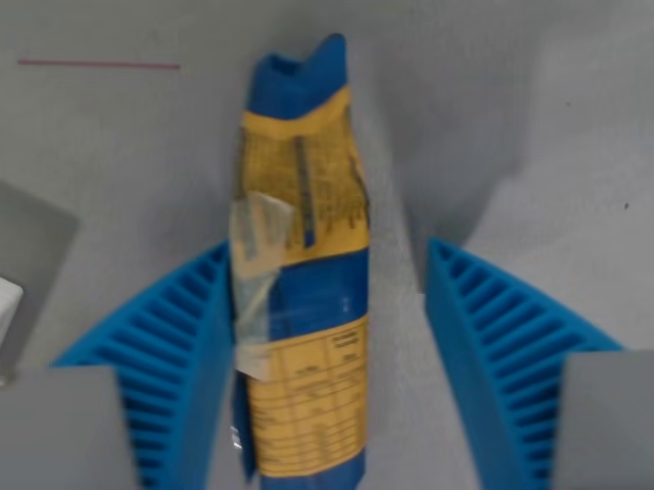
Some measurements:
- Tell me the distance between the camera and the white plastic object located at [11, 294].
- Around 19.7cm
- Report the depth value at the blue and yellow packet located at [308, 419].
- Around 19.1cm
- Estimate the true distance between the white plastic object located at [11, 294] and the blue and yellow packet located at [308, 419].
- Around 10.2cm
